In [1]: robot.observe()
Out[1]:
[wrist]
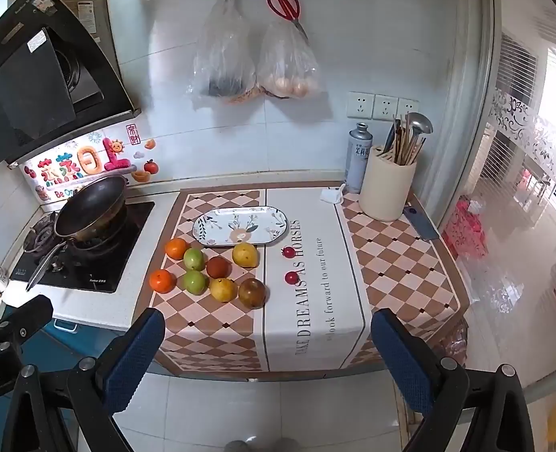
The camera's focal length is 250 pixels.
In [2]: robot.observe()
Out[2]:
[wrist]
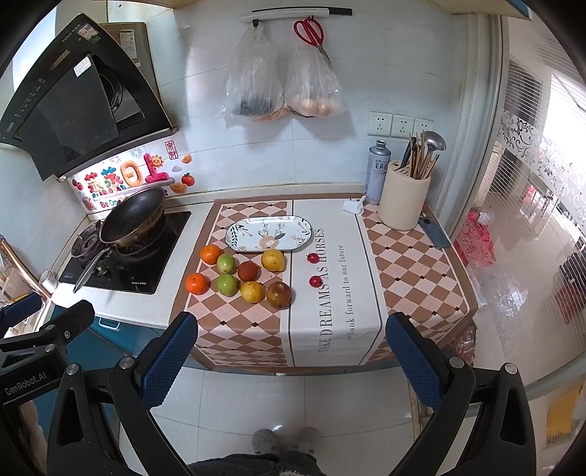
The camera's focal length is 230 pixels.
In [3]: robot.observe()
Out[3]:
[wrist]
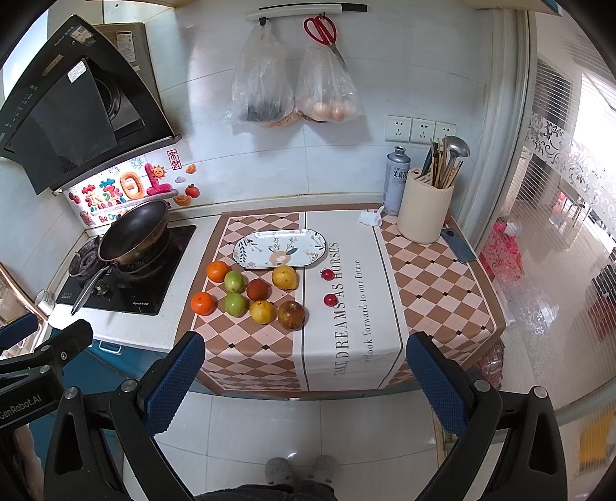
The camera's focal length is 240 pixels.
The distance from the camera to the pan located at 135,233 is 75 cm.
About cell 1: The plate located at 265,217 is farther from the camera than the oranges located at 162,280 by 20 cm.
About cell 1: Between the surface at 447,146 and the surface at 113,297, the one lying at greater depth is the surface at 447,146.
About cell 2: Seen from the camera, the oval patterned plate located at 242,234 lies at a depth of 74 cm.
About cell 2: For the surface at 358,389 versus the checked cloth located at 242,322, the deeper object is the surface at 358,389.
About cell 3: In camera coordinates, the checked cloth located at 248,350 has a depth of 50 cm.
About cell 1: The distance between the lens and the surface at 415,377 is 7 cm.
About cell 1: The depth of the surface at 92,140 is 71 cm.
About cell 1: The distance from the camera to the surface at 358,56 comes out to 59 cm.
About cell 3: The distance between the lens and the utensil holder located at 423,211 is 64 cm.
